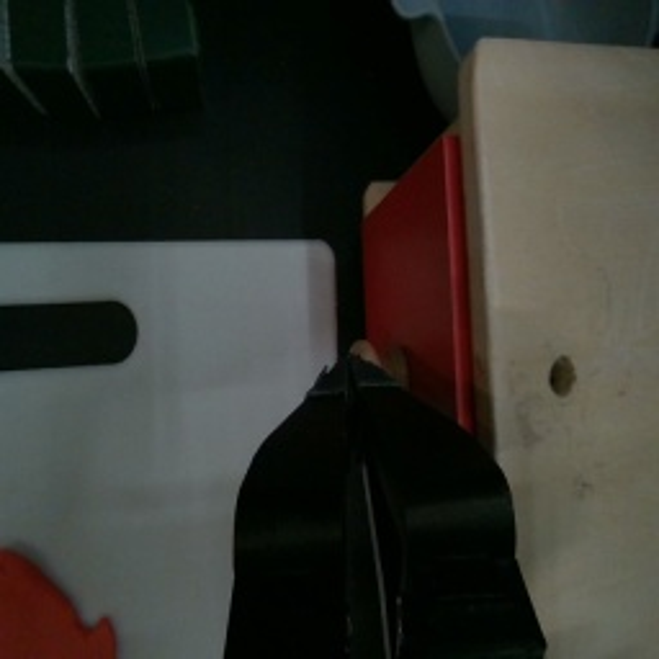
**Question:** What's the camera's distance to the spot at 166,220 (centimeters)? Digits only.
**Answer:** 20.7

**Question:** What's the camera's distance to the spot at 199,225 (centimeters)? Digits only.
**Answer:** 21.0

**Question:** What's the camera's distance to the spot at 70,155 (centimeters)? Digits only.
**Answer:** 19.9

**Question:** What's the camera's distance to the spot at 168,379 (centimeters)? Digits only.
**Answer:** 20.4

